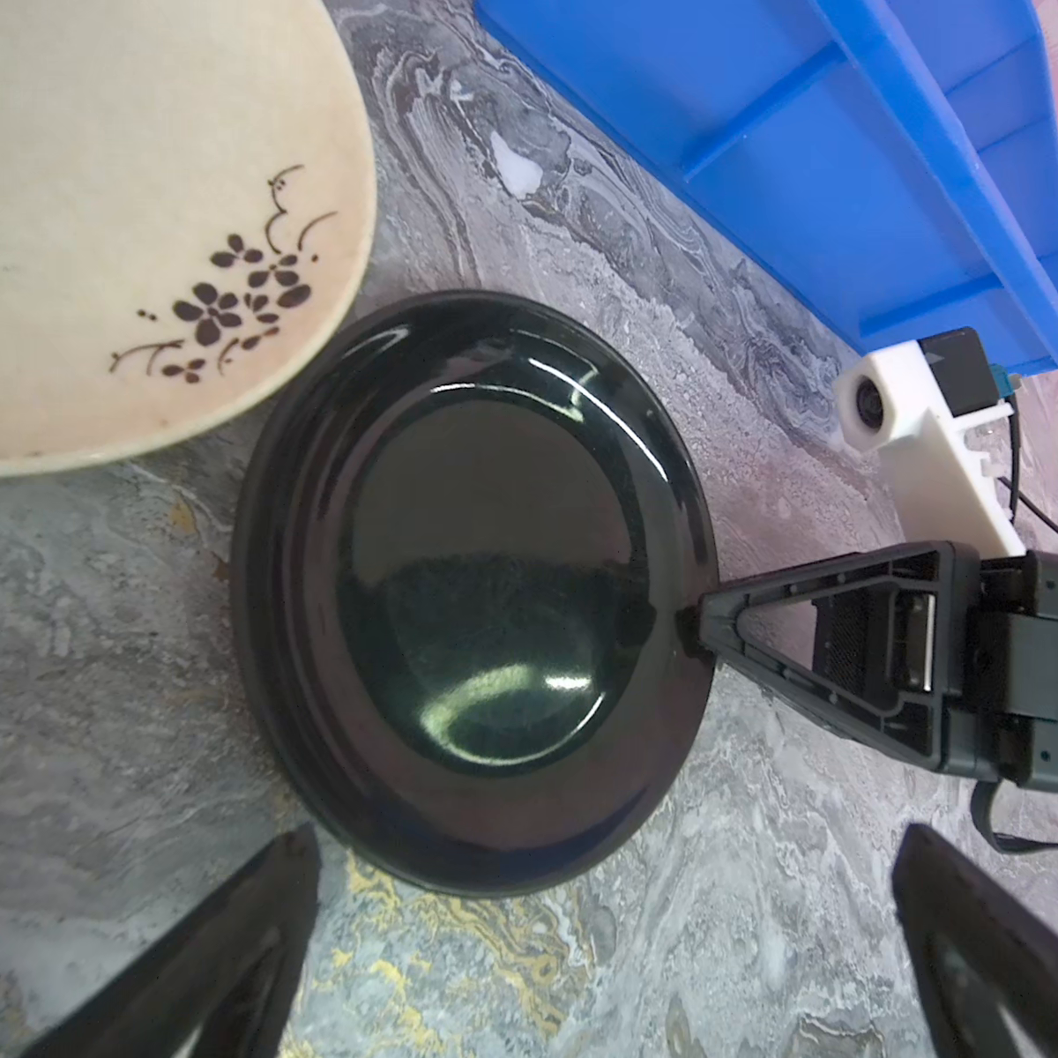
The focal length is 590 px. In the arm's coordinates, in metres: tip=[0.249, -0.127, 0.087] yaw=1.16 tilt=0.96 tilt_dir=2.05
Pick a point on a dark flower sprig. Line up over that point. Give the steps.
Dark flower sprig: at (210, 316)
Where the gripper would land: (431, 794)
Offset right in the image ~ -0.056 m
Offset up in the image ~ 0.099 m
Image right, in the arm's axes = (cos(yaw), sin(yaw)) = (cos(1.16), sin(1.16)) = (0.399, 0.917)
Image up, in the arm's axes = (-sin(yaw), cos(yaw)) = (-0.917, 0.399)
Move = offset right * image right + offset up * image up = -0.056 * (0.399, 0.917) + 0.099 * (-0.917, 0.399) = (-0.113, -0.012) m
New position = tip + move = (0.249, -0.127) + (-0.113, -0.012) = (0.136, -0.139) m
Distance to move = sqrt((-0.113)**2 + (-0.012)**2) = 0.114 m
Lined up to begin with (within 0.02 m)? 0.114 >= 0.02, so no
